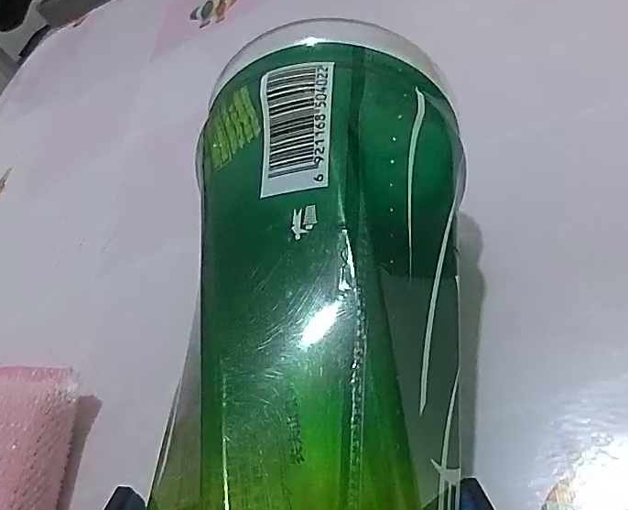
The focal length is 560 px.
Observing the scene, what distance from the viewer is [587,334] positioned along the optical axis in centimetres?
14.0

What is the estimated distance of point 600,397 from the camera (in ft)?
0.422

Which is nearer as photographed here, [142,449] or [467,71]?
[142,449]

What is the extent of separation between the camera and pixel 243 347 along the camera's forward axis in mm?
100

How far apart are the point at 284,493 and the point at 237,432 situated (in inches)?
0.53

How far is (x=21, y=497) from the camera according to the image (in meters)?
0.159

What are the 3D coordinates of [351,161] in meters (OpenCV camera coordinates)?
(0.007, -0.019, 0.114)

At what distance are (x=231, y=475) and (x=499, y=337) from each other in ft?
0.299

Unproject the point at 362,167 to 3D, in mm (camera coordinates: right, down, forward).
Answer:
(10, -18, 115)

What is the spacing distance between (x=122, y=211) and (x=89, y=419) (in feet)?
0.355

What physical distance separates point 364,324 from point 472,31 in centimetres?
18.8

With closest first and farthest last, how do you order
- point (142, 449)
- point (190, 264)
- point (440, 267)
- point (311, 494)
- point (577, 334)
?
point (311, 494)
point (440, 267)
point (577, 334)
point (142, 449)
point (190, 264)

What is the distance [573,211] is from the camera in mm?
163

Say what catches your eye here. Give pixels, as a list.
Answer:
- empty green-labelled clear plastic bottle [333, 323]

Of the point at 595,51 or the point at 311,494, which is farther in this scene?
the point at 595,51

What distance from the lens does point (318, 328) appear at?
9.9cm

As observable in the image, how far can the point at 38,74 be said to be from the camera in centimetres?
46.6

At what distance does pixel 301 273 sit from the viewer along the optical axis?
0.105 m
